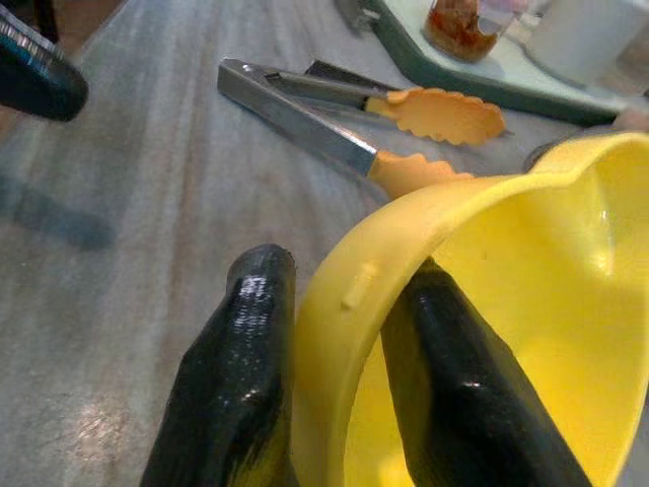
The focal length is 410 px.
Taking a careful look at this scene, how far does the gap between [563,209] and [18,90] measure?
0.176 metres

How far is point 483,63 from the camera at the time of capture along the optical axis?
35.4 centimetres

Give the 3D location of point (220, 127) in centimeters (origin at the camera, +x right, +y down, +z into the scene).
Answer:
(-5.4, -5.7, 21.2)

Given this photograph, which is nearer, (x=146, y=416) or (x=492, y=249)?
(x=146, y=416)

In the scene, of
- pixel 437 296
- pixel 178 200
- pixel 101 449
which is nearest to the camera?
pixel 437 296

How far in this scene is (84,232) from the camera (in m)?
0.148

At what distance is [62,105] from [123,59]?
132 millimetres

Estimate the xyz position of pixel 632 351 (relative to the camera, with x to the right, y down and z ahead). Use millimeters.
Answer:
(111, 41, 149)

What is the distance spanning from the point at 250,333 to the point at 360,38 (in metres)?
0.339

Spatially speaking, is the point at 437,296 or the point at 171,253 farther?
the point at 171,253

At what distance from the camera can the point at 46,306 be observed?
128 millimetres

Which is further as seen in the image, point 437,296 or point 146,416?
point 146,416

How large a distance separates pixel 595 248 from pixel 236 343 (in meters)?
0.146

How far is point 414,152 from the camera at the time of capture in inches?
9.78

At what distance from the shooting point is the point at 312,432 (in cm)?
7.4

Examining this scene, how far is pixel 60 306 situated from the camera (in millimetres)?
129

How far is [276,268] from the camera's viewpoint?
8.2 centimetres

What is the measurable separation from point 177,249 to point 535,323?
0.141 meters

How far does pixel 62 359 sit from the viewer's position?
0.120 metres

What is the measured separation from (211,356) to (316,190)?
0.477 feet

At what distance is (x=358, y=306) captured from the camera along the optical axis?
0.240 ft

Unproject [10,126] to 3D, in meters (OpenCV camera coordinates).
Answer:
(-0.132, -0.047, 0.171)

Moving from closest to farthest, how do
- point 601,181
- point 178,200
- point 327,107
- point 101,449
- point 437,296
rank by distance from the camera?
point 437,296
point 101,449
point 601,181
point 178,200
point 327,107
